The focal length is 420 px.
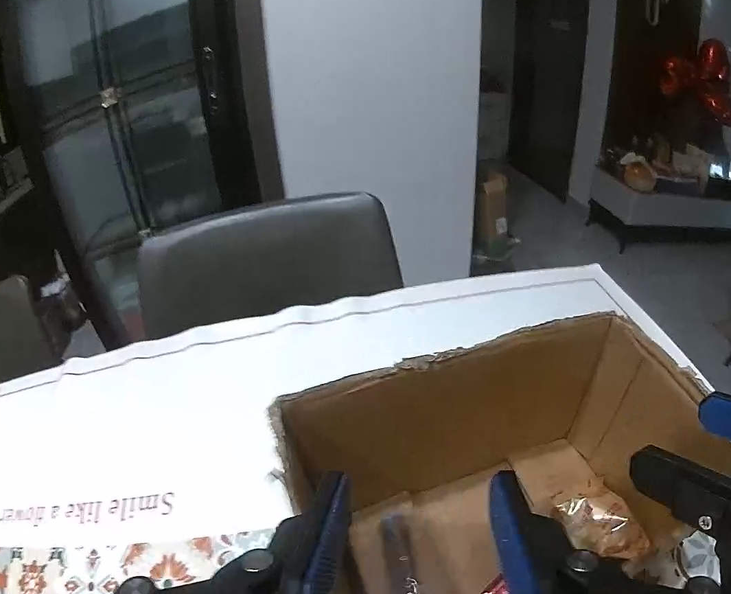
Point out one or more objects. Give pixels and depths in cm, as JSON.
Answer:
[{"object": "open cardboard box", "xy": [480, 430], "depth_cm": 28.2}, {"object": "gold-wrapped snack", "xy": [603, 523], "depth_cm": 22.6}, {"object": "white table", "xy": [150, 417], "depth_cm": 41.9}]

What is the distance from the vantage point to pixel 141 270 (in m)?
0.549

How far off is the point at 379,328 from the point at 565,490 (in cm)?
28.2

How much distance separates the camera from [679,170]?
6.255 feet

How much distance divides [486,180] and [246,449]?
4.106 ft

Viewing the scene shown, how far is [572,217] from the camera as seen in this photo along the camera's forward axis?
7.894 ft

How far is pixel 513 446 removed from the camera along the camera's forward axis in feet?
1.018

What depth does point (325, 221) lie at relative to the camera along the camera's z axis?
22.63 inches

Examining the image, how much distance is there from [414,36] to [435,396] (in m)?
1.127

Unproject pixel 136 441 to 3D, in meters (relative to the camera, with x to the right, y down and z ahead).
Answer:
(-0.254, 0.142, 0.392)

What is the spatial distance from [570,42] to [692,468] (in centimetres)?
293.0

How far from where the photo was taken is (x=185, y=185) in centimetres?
127.1

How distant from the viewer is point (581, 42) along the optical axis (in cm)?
201.5

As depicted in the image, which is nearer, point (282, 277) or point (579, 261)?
point (282, 277)

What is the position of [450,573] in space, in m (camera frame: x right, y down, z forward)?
(0.057, 0.194, 0.248)

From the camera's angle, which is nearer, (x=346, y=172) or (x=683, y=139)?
(x=346, y=172)

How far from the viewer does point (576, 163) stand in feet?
7.816
